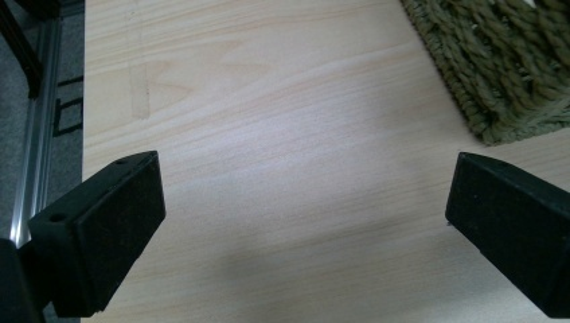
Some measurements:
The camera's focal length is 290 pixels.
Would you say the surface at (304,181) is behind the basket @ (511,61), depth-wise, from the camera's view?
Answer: Yes
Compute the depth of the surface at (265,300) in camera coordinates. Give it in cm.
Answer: Depth: 11 cm.
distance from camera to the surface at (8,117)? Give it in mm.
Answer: It's roughly 964 mm from the lens.
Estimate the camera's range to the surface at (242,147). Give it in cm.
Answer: It's 14 cm away.
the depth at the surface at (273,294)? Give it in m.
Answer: 0.11 m.
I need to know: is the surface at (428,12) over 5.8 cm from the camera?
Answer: Yes
